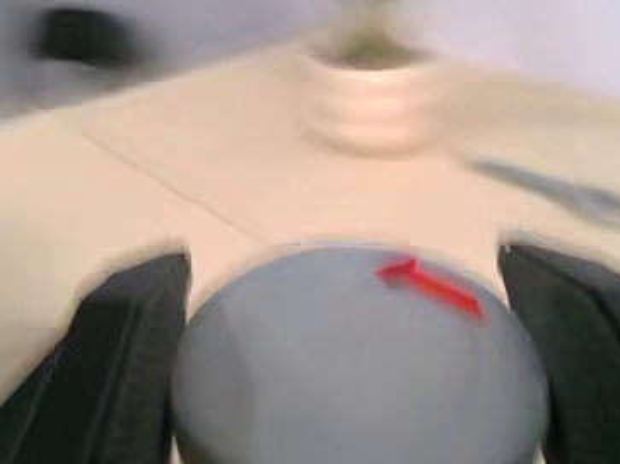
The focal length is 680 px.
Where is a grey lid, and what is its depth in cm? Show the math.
Position in the image: (332, 384)
Edge pixels: (175, 376), (543, 376)
Span in pixels = 543 - 175 = 368 px
Physical span ≈ 4.3 cm
Distance = focal length * physical span / span in pixels = 680 * 4.3 / 368 = 7.9 cm
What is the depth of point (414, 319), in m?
0.086
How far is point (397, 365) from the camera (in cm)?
7.9
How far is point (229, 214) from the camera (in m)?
0.509
